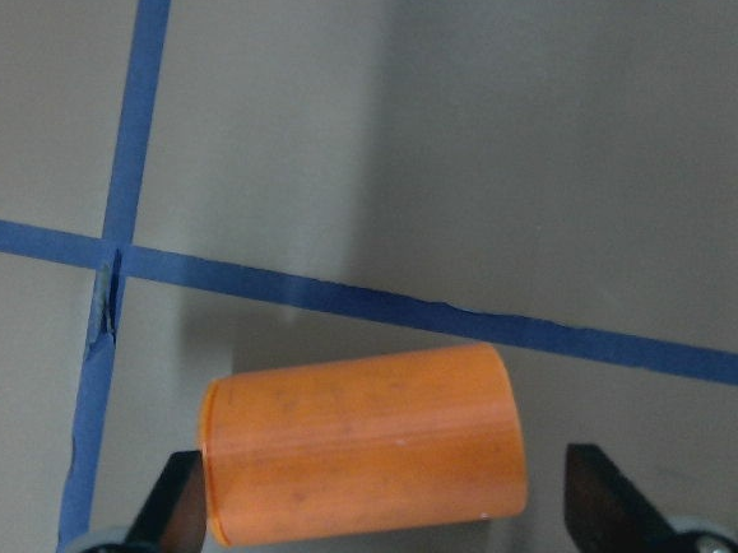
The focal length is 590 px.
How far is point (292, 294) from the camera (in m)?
0.187
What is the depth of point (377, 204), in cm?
18.5
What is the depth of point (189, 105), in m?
0.184
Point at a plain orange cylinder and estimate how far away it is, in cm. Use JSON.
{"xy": [397, 441], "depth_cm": 14.3}
